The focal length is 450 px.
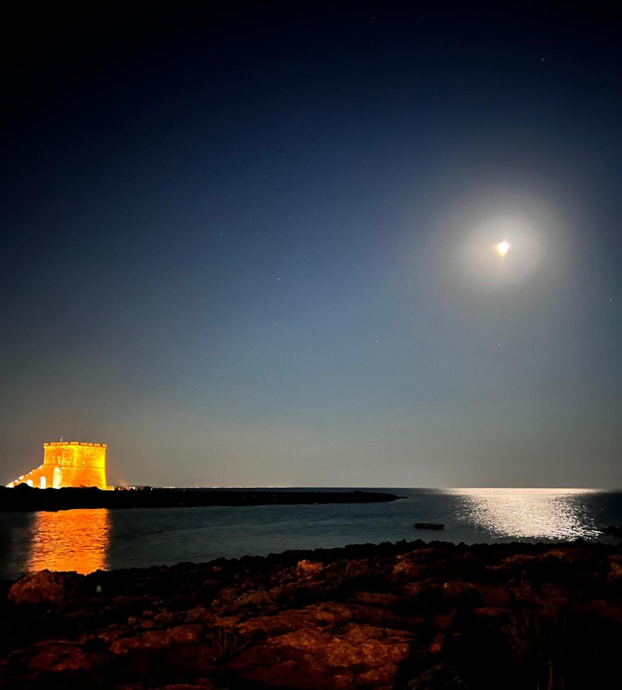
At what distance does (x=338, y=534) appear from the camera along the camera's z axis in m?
36.5

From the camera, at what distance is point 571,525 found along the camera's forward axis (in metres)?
50.0

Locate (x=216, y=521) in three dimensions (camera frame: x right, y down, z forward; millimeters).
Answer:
(-10487, 19606, 50125)

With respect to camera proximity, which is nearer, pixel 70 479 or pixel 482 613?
pixel 482 613

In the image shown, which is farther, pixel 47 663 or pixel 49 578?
pixel 49 578

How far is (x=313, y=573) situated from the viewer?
1175 centimetres

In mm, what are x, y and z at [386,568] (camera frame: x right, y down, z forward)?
(1976, 5861, 11828)

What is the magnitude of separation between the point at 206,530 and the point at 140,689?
123ft

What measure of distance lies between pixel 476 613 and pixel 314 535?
32.6m

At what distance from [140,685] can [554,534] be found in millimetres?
44442

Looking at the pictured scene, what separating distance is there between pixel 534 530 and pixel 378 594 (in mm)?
43199

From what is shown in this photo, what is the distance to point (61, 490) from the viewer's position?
73312 millimetres

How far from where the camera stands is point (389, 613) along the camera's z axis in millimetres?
7609

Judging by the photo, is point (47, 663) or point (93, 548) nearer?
point (47, 663)

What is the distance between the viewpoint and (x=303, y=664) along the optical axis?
5.87 metres

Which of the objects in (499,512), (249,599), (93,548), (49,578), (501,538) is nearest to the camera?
(249,599)

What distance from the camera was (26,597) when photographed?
33.4 feet

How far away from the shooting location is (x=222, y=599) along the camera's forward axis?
936 centimetres

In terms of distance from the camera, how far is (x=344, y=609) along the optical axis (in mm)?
7551

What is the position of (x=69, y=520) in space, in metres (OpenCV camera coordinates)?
(-25.36, 18.39, 47.25)

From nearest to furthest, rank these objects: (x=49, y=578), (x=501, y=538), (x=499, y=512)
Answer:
(x=49, y=578), (x=501, y=538), (x=499, y=512)

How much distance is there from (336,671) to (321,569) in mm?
6472

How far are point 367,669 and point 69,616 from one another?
6.09 metres
